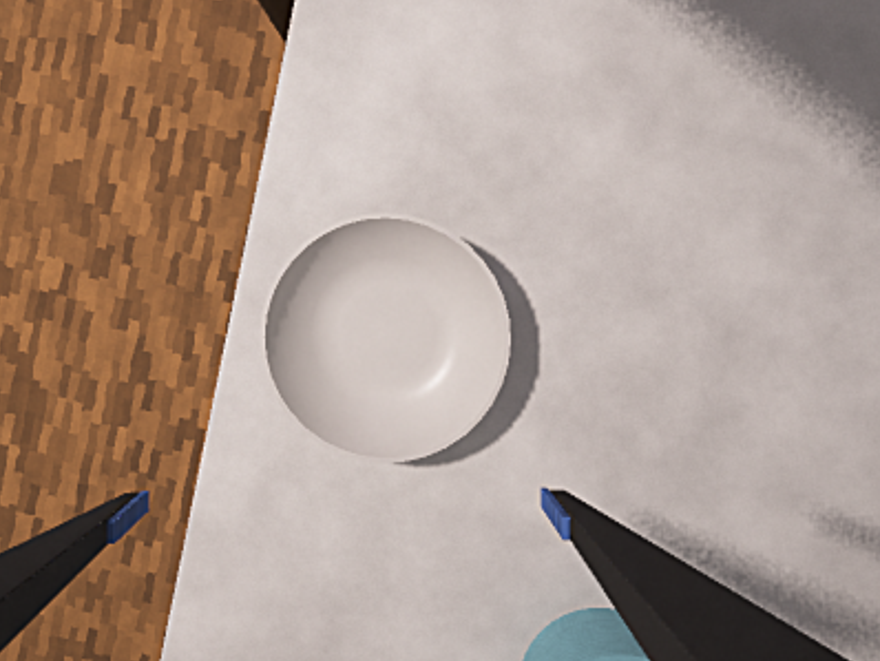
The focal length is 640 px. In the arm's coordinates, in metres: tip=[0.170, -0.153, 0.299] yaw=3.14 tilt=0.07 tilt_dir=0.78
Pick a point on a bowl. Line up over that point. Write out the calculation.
Bowl: at (385, 337)
Spot straight below the gripper: (392, 337)
Offset right in the image ≈ -0.005 m
Offset up in the image ≈ 0.000 m
Image right, in the arm's axes = (cos(yaw), sin(yaw)) = (cos(3.14), sin(3.14)) = (-1.000, 0.002)
Image up, in the arm's axes = (-sin(yaw), cos(yaw)) = (-0.002, -1.000)
Move = offset right × image right + offset up × image up = -0.005 × (-1.000, 0.002) + 0.000 × (-0.002, -1.000) = (0.005, 0.000) m
Target = tip + move = (0.170, -0.153) + (0.005, 0.000) = (0.175, -0.153) m
Distance to move = √(0.005² + 0.000²) = 0.005 m
Lined up before moving (within 0.02 m)? 0.005 < 0.02, so yes
